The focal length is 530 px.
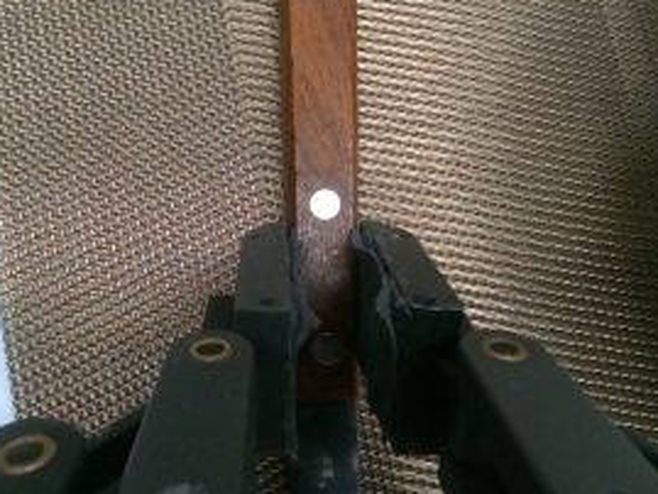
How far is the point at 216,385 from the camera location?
0.06 metres

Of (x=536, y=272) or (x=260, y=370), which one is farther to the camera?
(x=536, y=272)

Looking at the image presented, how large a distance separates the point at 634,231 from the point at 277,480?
0.09 meters

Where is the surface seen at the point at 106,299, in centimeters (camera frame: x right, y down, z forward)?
(-4.7, 1.1, 10.7)

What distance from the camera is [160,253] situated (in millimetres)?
109

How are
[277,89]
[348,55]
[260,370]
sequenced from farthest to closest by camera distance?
1. [277,89]
2. [348,55]
3. [260,370]

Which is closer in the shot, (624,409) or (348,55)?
(348,55)

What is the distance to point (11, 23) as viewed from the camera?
112 millimetres

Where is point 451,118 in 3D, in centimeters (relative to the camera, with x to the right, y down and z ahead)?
(2.7, -2.8, 12.2)

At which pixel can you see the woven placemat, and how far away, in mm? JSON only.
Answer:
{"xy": [121, 152], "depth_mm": 111}

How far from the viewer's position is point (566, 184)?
0.12 metres

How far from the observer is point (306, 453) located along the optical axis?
92 millimetres

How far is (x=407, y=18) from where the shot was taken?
0.12 metres

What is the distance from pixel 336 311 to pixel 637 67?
93 millimetres

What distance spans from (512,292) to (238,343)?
0.07 m

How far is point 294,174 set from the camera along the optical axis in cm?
9.4

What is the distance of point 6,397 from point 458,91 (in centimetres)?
11.7

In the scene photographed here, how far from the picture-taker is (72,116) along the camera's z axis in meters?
0.11

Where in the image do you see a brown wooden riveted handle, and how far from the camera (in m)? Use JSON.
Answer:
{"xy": [326, 116], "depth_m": 0.095}
